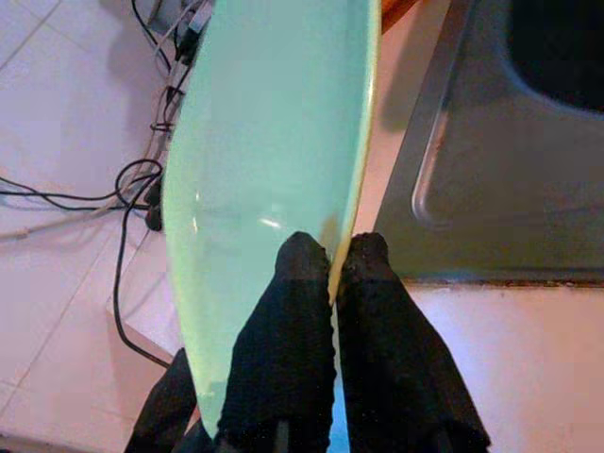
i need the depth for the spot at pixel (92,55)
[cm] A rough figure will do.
The depth is 71 cm.
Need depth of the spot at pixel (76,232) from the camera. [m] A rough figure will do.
I'd say 0.66 m.
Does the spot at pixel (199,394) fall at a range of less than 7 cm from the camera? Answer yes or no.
no
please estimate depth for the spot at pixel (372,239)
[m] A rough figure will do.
Looks like 0.09 m.
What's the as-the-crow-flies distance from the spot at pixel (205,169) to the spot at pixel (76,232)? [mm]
approx 573 mm
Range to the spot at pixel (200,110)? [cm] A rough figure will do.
The depth is 21 cm.
